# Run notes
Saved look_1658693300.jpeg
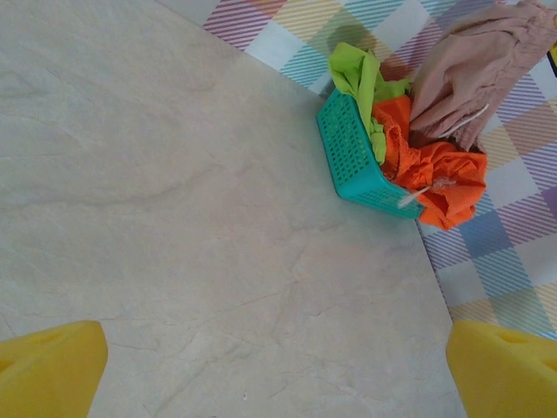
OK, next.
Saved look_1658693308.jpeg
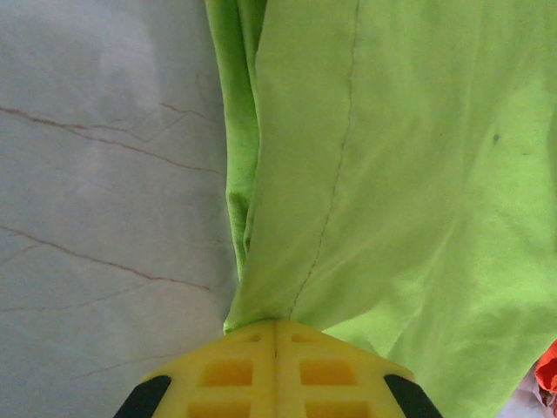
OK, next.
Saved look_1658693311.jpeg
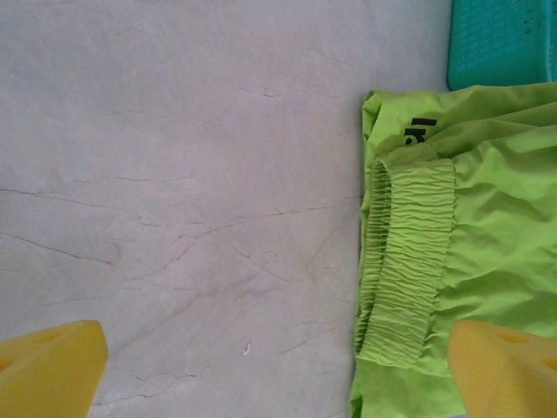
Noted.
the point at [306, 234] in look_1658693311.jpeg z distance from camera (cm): 26
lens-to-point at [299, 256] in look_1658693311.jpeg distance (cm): 25
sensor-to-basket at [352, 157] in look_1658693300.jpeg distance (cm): 58
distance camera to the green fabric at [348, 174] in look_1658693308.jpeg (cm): 9
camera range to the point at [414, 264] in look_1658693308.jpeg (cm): 11
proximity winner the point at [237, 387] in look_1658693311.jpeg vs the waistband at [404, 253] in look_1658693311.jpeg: point at [237, 387] in look_1658693311.jpeg
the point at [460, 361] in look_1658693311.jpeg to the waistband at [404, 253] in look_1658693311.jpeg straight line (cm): 20
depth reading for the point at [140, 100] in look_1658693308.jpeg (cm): 6
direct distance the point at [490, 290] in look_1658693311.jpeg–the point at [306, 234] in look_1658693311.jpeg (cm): 15
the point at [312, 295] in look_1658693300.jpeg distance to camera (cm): 47
